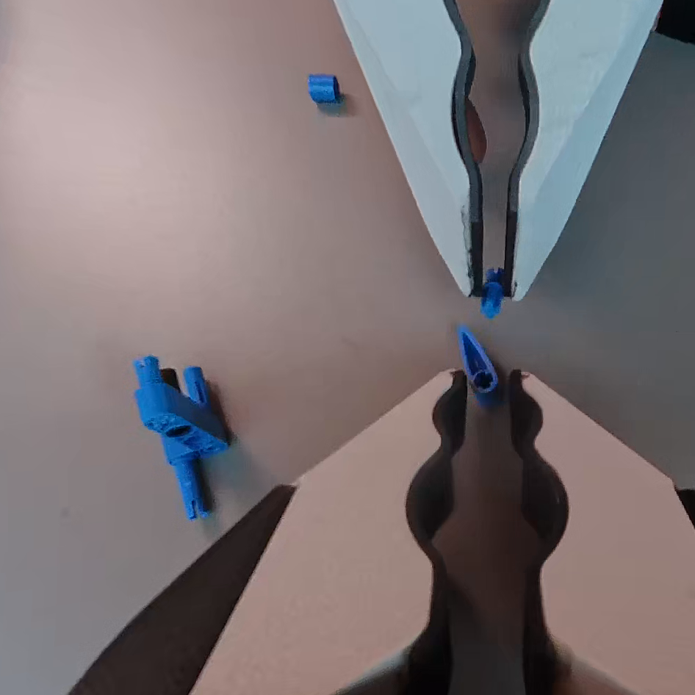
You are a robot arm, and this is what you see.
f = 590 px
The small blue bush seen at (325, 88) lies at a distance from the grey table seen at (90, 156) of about 7.7 centimeters.
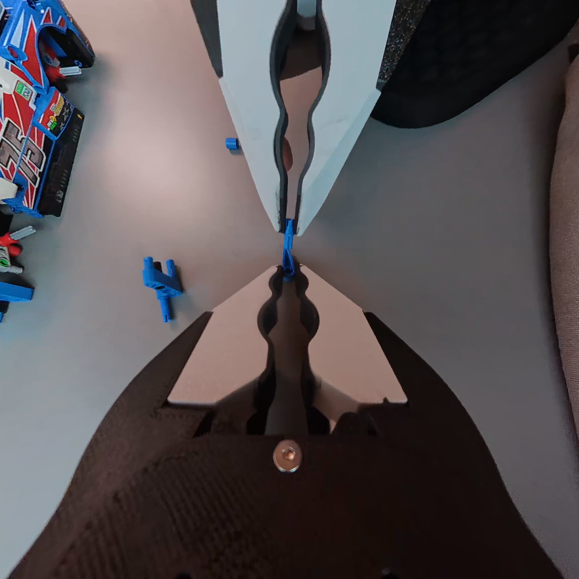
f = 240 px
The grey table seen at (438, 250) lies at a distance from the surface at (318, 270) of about 7.5 centimeters.
